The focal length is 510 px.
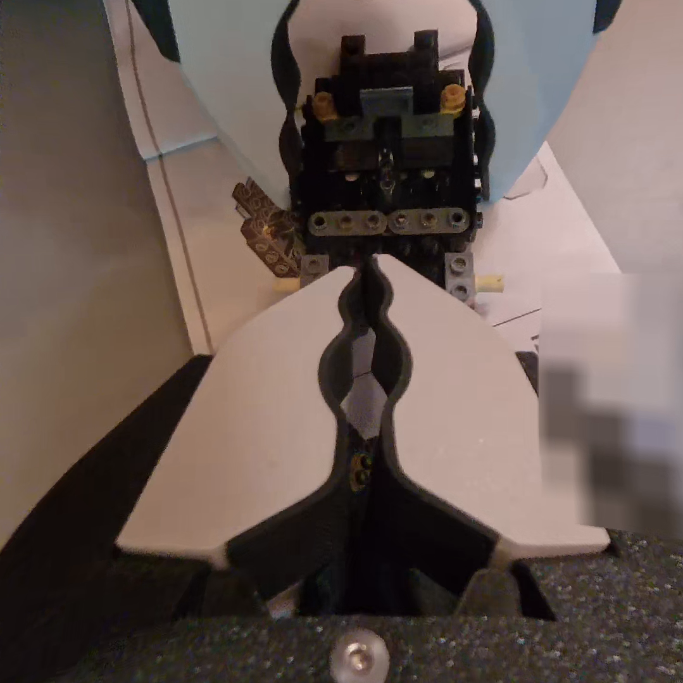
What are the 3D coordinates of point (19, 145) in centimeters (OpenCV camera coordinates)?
(-11.7, -7.2, 18.8)

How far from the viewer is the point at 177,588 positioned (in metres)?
0.063

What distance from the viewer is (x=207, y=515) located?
7.0 cm

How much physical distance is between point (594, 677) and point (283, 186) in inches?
4.94

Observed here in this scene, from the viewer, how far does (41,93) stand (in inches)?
7.61

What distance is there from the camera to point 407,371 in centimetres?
9.1

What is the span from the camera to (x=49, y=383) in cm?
16.3

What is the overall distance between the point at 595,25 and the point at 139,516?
0.122 m

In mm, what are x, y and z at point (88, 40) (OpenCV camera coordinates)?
(-98, -118, 197)

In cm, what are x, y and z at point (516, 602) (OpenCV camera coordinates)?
(2.0, 2.9, 5.9)

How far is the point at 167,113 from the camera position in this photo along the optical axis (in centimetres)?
17.7

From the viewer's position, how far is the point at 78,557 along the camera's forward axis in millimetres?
66

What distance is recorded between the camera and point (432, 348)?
0.096m

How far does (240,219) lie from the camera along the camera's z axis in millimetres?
165
